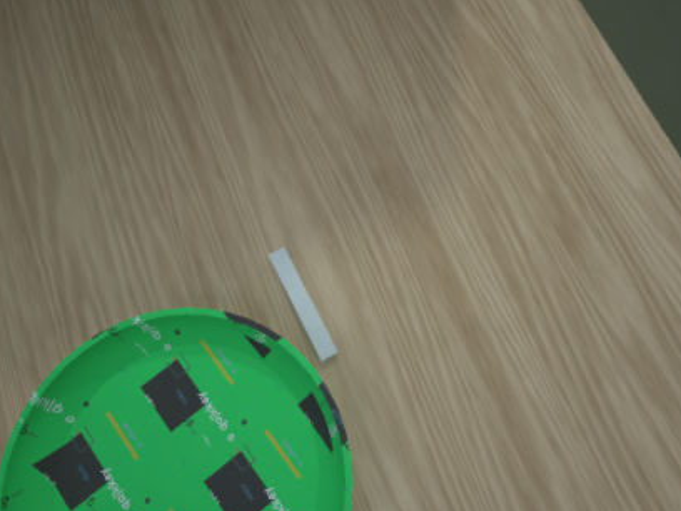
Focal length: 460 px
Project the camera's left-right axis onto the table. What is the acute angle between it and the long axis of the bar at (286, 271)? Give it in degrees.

63

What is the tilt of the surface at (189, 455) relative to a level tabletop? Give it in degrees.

0

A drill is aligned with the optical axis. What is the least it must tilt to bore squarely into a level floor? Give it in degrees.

15

